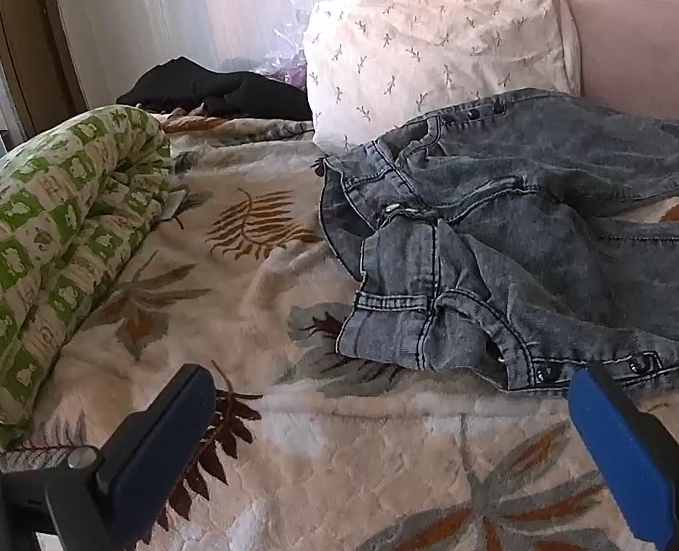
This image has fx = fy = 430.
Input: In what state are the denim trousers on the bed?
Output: Lying loosely, unfolded
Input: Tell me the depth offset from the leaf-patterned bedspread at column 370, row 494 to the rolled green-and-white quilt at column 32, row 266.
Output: approx. 3.1 inches
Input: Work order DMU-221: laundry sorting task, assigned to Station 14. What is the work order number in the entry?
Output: The work order number is DMU-221.
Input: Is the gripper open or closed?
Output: It is open.
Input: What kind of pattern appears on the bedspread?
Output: The bedspread has a pattern of large leaves.
